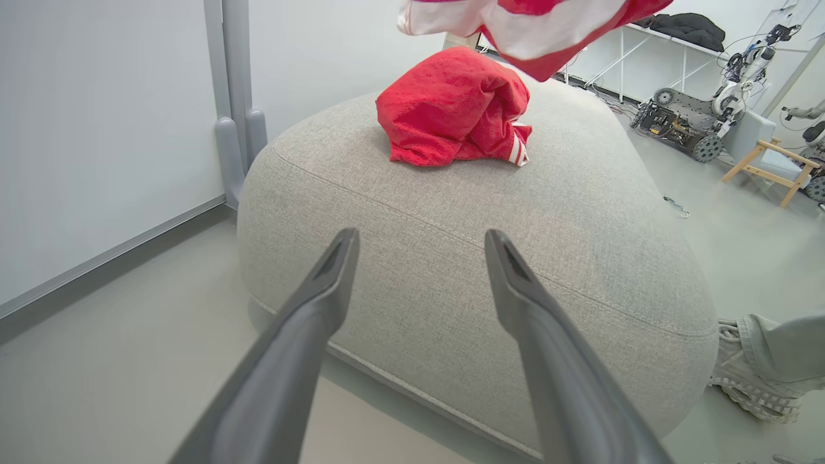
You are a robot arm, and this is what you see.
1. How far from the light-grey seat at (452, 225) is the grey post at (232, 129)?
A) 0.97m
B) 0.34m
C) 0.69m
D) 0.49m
D) 0.49m
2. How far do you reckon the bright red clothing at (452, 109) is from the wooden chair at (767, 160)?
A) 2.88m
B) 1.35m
A) 2.88m
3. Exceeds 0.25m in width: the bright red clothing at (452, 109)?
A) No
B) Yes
A) No
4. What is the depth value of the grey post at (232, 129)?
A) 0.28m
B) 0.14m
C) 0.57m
C) 0.57m
